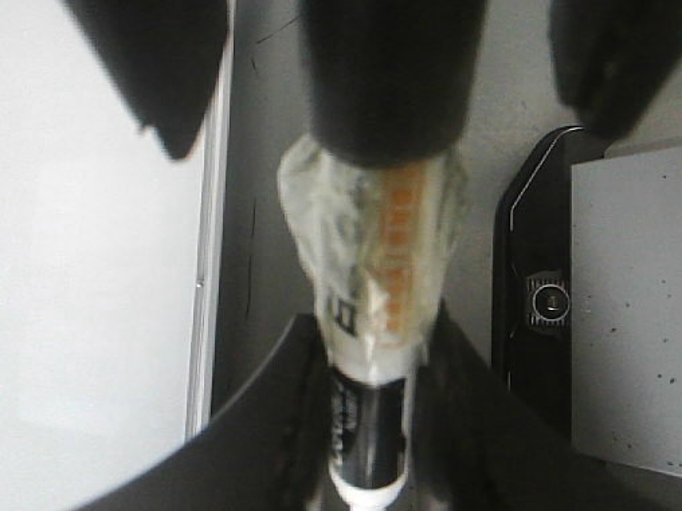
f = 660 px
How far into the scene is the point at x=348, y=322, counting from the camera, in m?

Close to 0.096 m.

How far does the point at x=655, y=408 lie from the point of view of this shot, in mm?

Around 647 mm.

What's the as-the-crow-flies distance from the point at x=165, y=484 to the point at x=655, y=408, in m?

About 0.676 m.

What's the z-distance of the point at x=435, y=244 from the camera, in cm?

It's about 8.9 cm away.

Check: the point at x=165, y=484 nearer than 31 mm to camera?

No

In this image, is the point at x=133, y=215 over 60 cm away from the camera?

No

